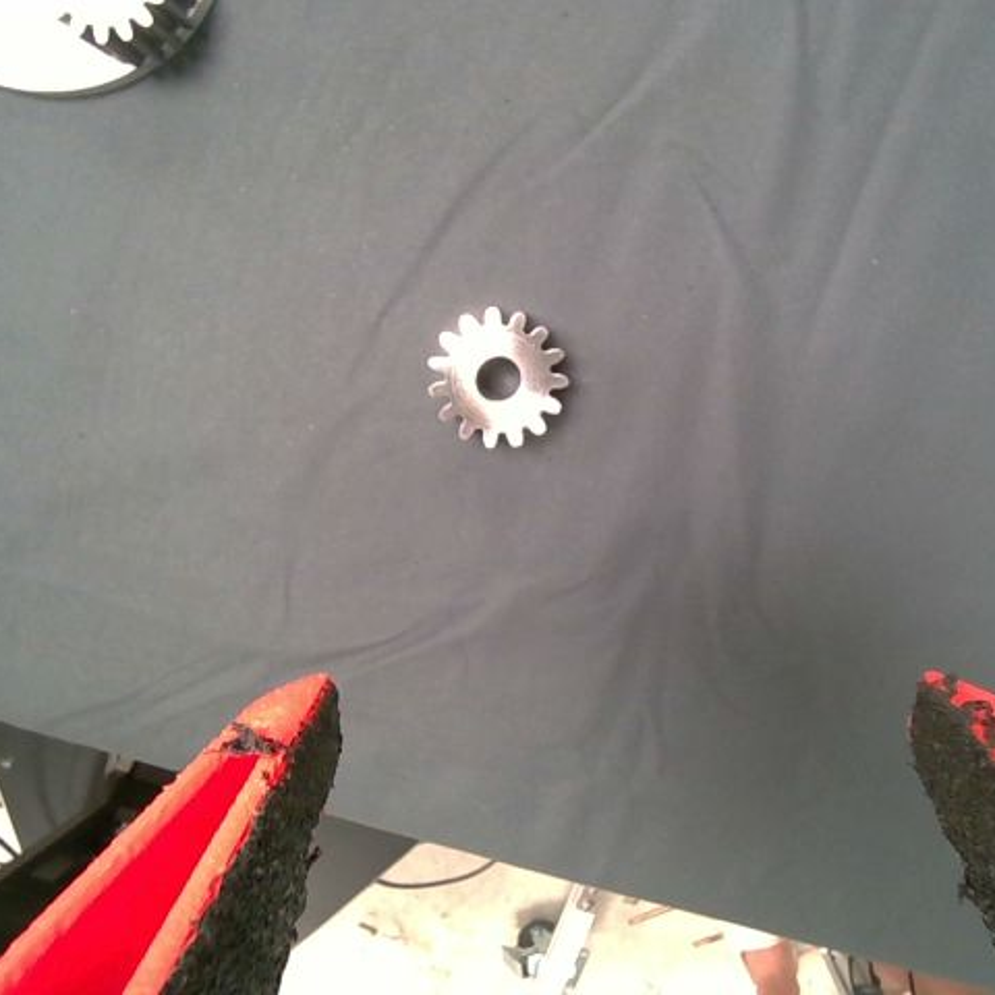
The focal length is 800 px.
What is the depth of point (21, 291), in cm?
30.3
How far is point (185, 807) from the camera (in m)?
0.071
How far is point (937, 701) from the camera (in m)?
0.089
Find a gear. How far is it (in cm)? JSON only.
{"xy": [490, 343], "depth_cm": 28.8}
